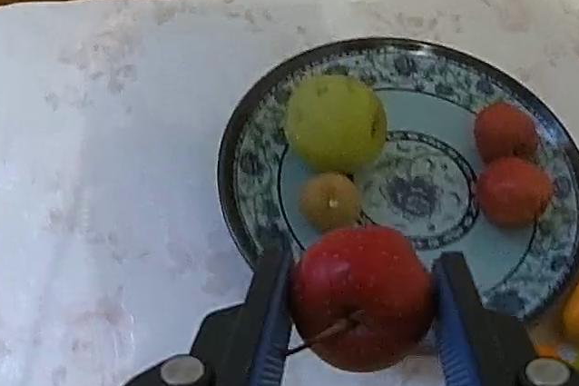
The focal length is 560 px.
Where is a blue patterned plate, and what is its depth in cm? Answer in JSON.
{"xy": [562, 248], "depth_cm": 23.7}
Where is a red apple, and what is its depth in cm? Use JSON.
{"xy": [362, 295], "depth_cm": 10.2}
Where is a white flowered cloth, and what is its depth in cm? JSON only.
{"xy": [63, 229], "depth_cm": 21.8}
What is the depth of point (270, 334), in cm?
9.4
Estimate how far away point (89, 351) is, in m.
0.187
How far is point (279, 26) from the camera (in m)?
0.334
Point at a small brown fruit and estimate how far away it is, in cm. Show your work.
Location: (331, 201)
Edge pixels: (300, 208), (361, 193)
Apparent size = √((361 − 300)² + (208 − 193)²) = 63 px
Physical size ≈ 2.6 cm
Distance from the camera = focal length × physical size ÷ apparent size = 560 × 2.6 ÷ 63 = 23.1 cm
